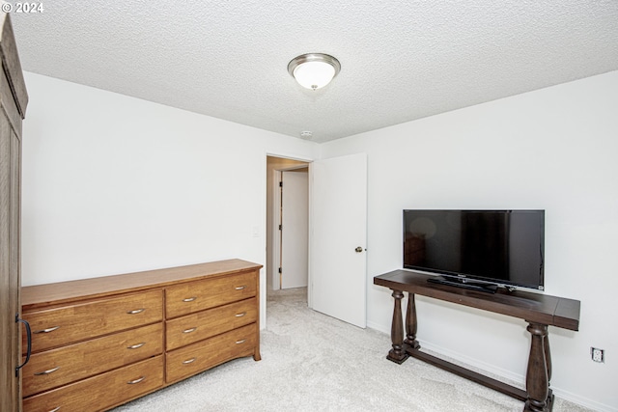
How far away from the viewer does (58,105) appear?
2.08 m

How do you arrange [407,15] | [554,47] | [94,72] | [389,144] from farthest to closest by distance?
1. [389,144]
2. [94,72]
3. [554,47]
4. [407,15]

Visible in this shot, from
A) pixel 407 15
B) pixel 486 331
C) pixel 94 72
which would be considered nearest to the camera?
pixel 407 15

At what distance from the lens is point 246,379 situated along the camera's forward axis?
232 centimetres

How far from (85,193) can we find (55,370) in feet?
4.02

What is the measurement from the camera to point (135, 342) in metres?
1.96

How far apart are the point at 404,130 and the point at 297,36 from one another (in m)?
1.91

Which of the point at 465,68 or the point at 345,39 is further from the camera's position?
the point at 465,68

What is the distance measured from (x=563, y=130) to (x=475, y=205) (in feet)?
2.72

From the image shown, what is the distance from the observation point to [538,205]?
7.33 ft

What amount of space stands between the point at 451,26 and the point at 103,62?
7.07ft

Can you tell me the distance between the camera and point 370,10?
52.7 inches

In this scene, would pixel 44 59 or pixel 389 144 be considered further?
pixel 389 144

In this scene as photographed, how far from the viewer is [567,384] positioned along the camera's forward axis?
2092mm

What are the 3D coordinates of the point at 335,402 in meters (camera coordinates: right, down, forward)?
(0.20, 1.46, 2.05)

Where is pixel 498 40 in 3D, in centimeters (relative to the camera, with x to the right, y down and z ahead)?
(107, -94, 157)

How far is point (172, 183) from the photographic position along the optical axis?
8.67 ft

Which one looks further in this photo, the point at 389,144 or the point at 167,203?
the point at 389,144

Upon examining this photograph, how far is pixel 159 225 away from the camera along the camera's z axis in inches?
101

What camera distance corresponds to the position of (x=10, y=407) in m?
0.95

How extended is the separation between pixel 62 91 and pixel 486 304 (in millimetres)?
3564

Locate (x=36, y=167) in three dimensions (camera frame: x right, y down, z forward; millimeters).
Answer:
(-1963, -278, 1994)

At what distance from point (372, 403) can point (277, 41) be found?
254 centimetres
